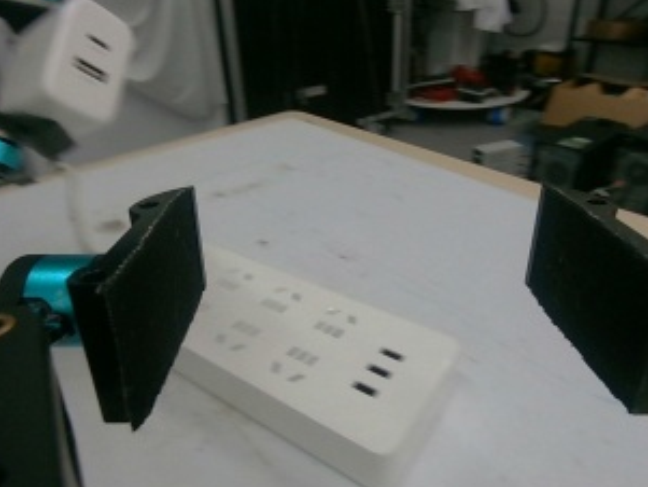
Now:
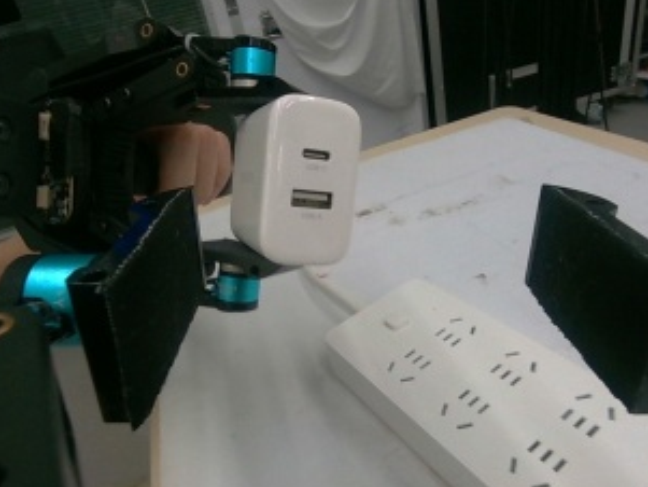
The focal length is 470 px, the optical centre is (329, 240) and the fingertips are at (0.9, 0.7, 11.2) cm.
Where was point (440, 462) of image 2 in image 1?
[217, 383]
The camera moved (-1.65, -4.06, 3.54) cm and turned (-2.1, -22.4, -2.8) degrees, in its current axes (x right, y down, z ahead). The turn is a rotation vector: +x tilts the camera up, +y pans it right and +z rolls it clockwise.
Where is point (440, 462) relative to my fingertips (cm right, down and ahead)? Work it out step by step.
In image 1: (217, 383)
Lens distortion: small
Corrected for the turn = (217, 383) rotated by (2.1, 22.4, 2.8) degrees = (397, 361)
Disparity in y = 361 - 462 = -101 px
Pixels from centre = 361 - 240 = 121 px
Depth = (focal length * move down - pixels from centre * move ahead) / disparity = (470 * (-4.06) - 121 * 3.54) / (-101) = (-1908.2 - 428.34) / (-101) = -2336.54 / (-101) = 23.1 cm
Right of the camera = (x - centre x) * depth / focal length = (440 - 329) * 23.1 / 470 = 5.5 cm
Down from the camera = (y - centre y) * depth / focal length = (462 - 240) * 23.1 / 470 = 10.9 cm
Offset = (right, down, depth) - fingertips = (5.5, 10.9, 23.1) - (0.9, 0.7, 11.2) = (4.6, 10.2, 11.9) cm
Between the fingers? no
